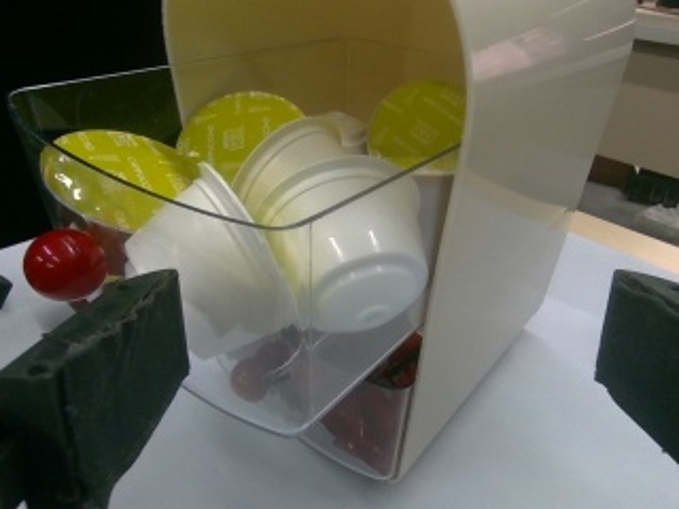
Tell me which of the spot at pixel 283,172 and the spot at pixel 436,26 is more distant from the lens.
spot at pixel 436,26
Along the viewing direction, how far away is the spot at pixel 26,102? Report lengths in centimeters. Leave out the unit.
14.1
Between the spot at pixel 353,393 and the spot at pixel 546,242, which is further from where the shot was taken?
spot at pixel 546,242
